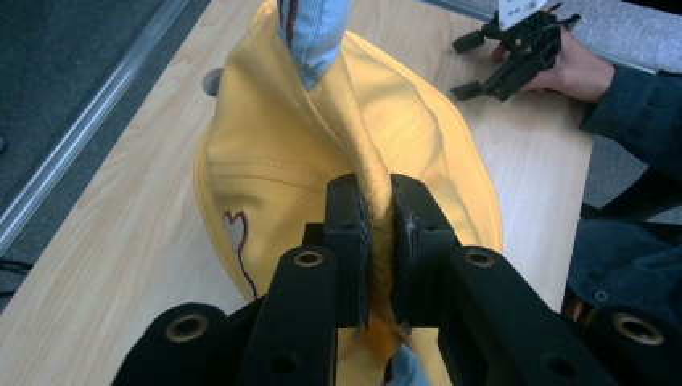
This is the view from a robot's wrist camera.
Input: Out of the point at x=169, y=177 and the point at x=94, y=18, which is closer in? Answer in a sentence.
Output: Between the point at x=94, y=18 and the point at x=169, y=177, the nearer to the camera turns out to be the point at x=169, y=177.
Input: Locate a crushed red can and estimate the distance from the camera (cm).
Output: No crushed red can in view, so I can't say.
Input: Checking: how far is the point at x=309, y=176 from my camera right now? Answer in a sentence.
Output: The z-distance from the camera to the point at x=309, y=176 is 13.3 centimetres.
Input: Point to the yellow fabric, then give the depth in cm.
Output: x=346, y=145, 10.2 centimetres
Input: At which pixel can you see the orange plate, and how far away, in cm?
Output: I don't see the orange plate anywhere in the frame.
